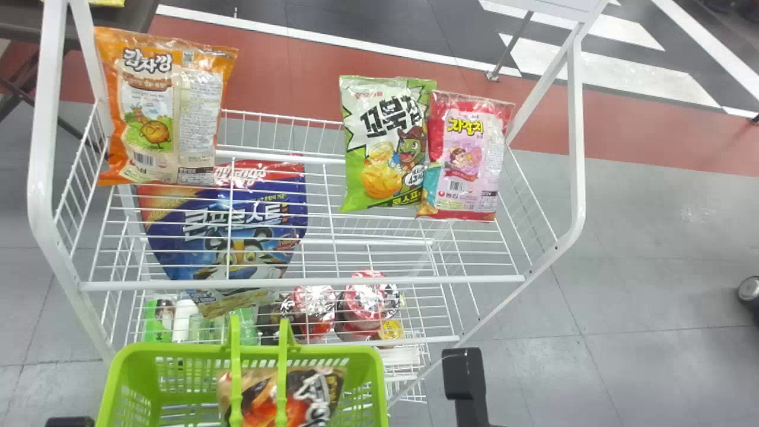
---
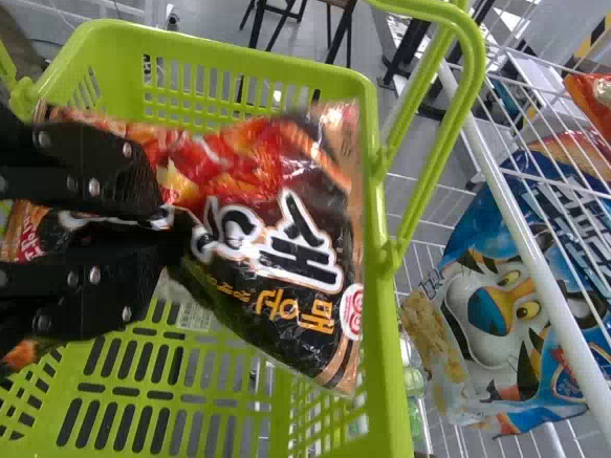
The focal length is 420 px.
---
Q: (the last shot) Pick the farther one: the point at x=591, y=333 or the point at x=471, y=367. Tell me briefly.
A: The farther one is the point at x=471, y=367.
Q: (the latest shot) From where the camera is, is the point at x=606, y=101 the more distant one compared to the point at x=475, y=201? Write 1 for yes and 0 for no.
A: 0
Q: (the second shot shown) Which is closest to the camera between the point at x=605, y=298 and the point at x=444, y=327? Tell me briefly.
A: The closer one is the point at x=605, y=298.
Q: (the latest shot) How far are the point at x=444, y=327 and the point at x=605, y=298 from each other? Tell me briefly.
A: About 16.1cm, straight-line.
